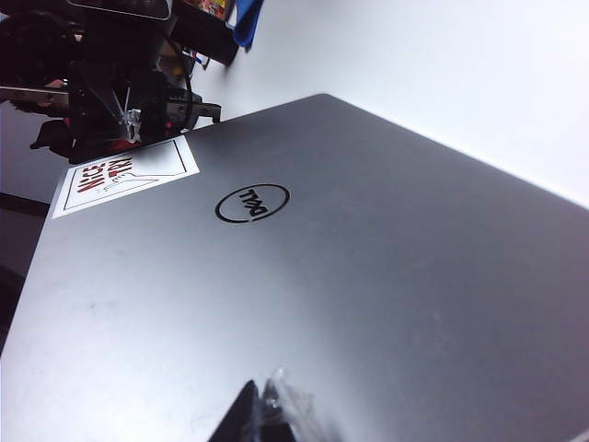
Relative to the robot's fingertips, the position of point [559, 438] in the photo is lower.
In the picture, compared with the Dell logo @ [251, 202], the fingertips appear lower.
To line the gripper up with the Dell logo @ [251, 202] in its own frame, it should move 2.1cm left and 3.3cm down.
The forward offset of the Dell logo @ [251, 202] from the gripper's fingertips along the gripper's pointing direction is 14.3cm.
